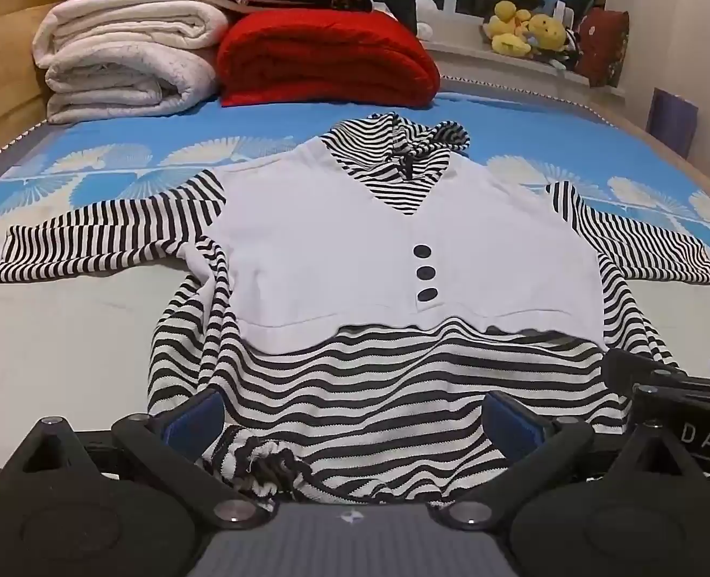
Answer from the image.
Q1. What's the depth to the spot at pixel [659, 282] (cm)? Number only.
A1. 45.3

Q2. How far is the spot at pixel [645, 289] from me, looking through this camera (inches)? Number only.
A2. 17.2

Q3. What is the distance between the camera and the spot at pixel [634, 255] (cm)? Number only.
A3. 48.1

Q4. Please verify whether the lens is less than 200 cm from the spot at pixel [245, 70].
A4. Yes

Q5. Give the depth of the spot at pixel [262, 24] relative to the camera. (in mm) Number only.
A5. 806

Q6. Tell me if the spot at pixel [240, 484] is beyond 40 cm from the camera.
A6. No

